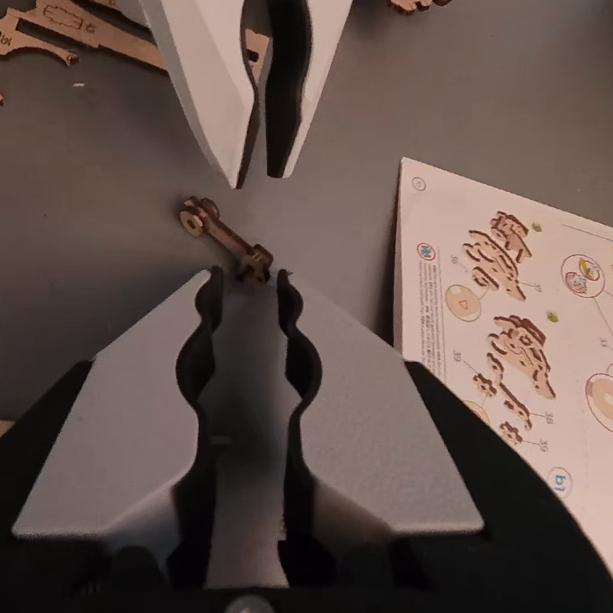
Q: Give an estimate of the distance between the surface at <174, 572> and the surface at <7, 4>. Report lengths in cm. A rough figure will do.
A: 20 cm.
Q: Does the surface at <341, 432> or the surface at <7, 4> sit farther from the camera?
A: The surface at <7, 4>.
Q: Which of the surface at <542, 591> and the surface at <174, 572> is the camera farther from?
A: The surface at <174, 572>.
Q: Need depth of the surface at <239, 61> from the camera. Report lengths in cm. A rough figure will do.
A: 11 cm.
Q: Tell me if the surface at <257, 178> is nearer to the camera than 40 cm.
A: Yes.
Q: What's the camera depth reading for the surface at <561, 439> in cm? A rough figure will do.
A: 17 cm.
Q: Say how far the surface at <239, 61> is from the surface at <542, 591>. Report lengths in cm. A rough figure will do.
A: 12 cm.
